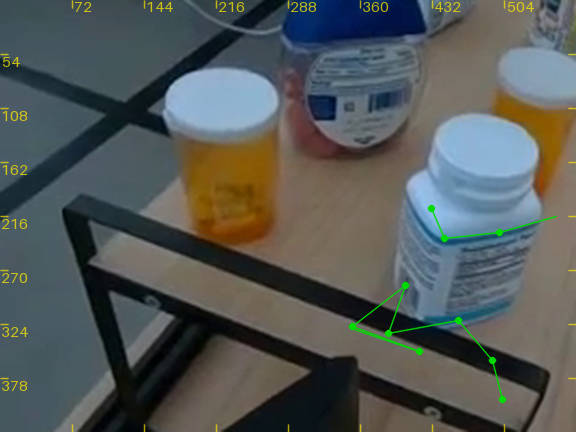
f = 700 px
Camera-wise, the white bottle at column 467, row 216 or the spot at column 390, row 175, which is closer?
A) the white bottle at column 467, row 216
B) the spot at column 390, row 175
A) the white bottle at column 467, row 216
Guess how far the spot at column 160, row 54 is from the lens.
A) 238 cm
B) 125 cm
A) 238 cm
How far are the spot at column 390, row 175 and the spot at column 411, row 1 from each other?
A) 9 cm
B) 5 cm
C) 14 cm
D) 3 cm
A) 9 cm
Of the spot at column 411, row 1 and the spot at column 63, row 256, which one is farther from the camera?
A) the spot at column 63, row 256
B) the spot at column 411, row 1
A) the spot at column 63, row 256
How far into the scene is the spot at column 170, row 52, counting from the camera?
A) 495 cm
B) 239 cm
B) 239 cm
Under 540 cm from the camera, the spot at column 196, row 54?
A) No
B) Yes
B) Yes
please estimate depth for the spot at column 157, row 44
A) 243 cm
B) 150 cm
A) 243 cm
